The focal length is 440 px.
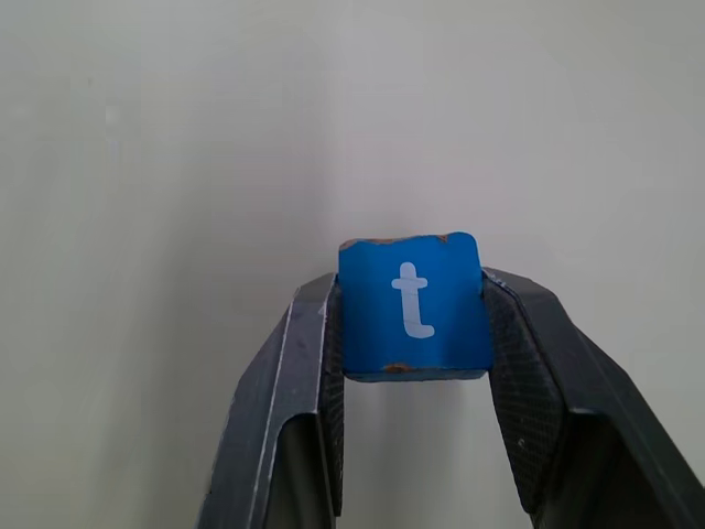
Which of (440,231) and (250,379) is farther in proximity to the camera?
(440,231)

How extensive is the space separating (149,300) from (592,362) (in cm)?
11.3

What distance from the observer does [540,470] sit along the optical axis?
0.064 metres

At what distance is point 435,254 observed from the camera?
0.099 m

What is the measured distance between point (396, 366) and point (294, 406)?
3.5 centimetres

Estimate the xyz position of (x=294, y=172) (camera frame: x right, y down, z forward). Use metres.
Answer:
(-0.017, -0.030, 0.144)

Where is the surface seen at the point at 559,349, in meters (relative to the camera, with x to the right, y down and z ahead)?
(0.032, 0.013, 0.065)

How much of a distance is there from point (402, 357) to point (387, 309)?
0.011m

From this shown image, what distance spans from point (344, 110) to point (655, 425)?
0.129 meters

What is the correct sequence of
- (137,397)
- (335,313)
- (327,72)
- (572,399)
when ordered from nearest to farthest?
(572,399) < (335,313) < (137,397) < (327,72)

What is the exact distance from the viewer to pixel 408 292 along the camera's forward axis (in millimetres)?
96

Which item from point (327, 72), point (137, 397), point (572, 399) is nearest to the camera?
point (572, 399)

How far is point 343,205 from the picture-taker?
138 millimetres

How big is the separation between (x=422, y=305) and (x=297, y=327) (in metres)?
0.032

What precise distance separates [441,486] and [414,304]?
3.9 centimetres

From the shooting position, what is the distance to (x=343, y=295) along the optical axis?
9.8 centimetres

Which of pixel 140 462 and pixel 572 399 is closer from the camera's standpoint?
pixel 572 399

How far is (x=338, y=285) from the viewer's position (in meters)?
0.098

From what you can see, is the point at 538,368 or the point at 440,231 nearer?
the point at 538,368

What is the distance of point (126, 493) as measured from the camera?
4.14 inches

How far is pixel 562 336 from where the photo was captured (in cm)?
6.8

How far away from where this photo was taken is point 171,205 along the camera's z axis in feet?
0.462

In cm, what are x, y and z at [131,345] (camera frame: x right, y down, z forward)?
(-6.0, 2.3, 12.0)
